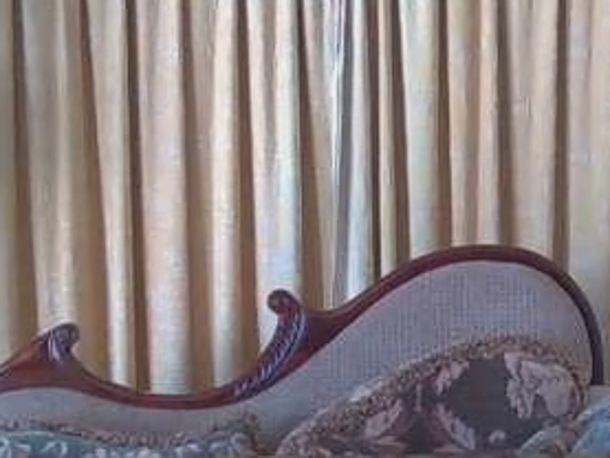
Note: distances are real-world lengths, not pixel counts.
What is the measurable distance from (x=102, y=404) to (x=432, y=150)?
1.300 metres

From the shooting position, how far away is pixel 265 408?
83.85 inches

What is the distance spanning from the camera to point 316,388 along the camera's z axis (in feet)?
7.000

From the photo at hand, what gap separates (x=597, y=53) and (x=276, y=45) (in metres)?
1.005

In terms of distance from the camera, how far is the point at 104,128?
2.775m

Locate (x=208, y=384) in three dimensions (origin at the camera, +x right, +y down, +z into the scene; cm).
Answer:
(-30.9, 49.9, 273.7)

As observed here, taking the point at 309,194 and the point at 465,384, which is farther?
the point at 309,194

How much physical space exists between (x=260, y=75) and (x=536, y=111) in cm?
87.0

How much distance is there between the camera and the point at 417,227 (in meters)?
2.774

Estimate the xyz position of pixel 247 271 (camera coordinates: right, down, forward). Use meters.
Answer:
(-0.179, 0.140, 2.750)

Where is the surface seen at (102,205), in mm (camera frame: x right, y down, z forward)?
(-636, -67, 2780)

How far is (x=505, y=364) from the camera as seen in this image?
189.7 centimetres

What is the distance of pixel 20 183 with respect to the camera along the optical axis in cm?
279.3

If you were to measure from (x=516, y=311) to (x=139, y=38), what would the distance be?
1.468m

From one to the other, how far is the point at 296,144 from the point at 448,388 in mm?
1091

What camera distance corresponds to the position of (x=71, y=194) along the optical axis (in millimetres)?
2771

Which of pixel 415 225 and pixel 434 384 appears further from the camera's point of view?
pixel 415 225

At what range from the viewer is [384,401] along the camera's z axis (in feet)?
6.279

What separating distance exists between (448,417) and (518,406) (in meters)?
0.157

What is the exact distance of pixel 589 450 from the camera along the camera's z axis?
1.431 m

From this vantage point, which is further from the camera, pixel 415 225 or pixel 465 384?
pixel 415 225
